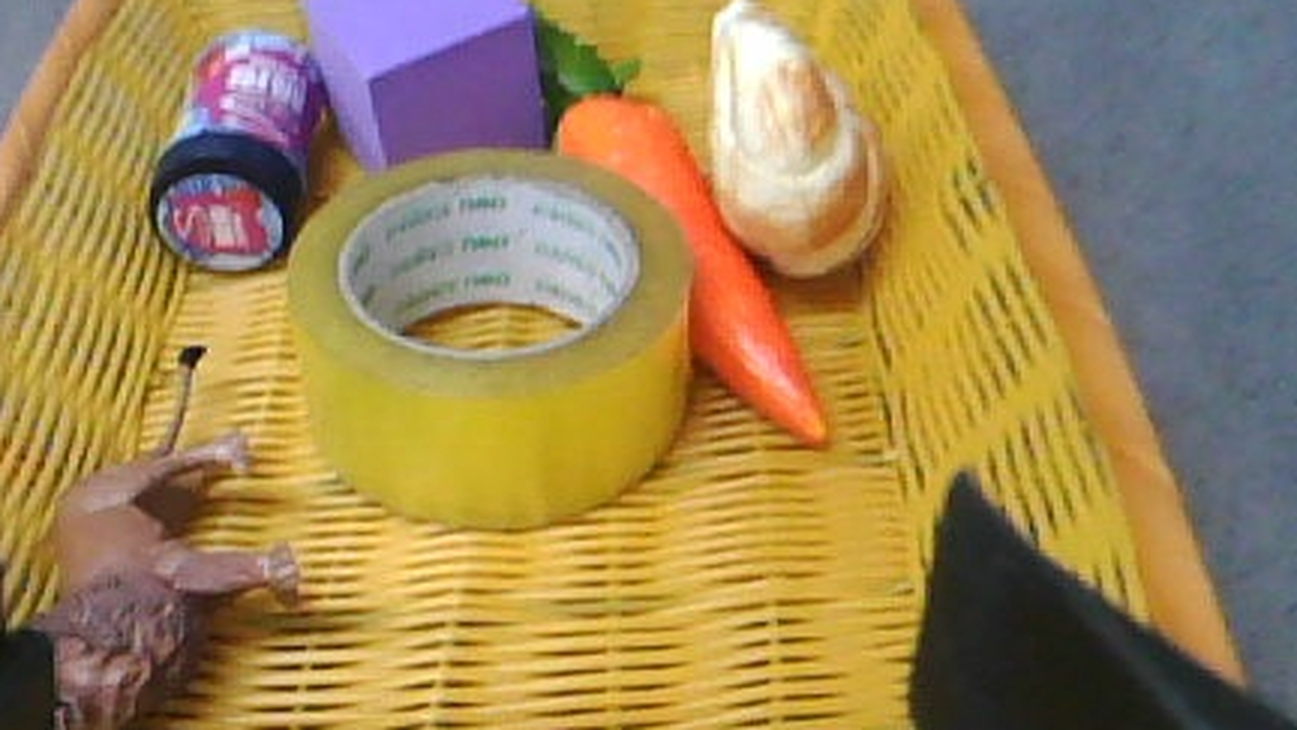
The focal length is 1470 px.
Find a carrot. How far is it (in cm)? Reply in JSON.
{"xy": [622, 133], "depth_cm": 46.4}
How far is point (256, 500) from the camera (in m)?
0.41
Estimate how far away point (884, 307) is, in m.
0.43
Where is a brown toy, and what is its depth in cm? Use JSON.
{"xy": [124, 623], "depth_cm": 32.9}
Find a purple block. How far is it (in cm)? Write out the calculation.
Position in the image: (424, 37)
Endpoints: (322, 69), (533, 38)
Apparent span = √((533 − 322)² + (69 − 38)²) = 213 px
Physical span ≈ 7.1 cm
Distance from the camera = focal length × physical span ÷ apparent span = 1470 × 7.1 ÷ 213 = 49.0 cm
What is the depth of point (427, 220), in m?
0.44
